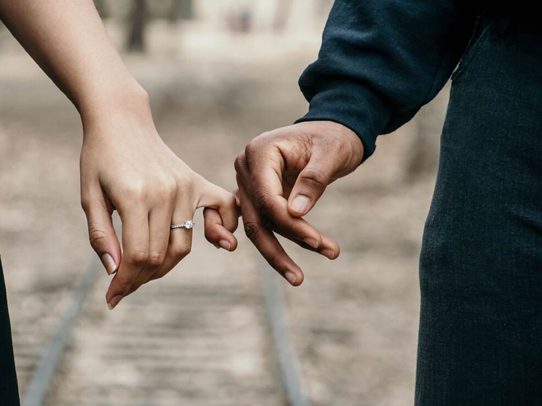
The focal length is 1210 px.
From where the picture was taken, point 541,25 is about 34.1 inches away.
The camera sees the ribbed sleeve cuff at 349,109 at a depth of 37.8 inches.
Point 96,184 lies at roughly 30.7 inches from the camera.
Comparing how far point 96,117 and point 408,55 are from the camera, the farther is point 408,55.
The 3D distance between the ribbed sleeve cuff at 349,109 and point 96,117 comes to 10.3 inches.
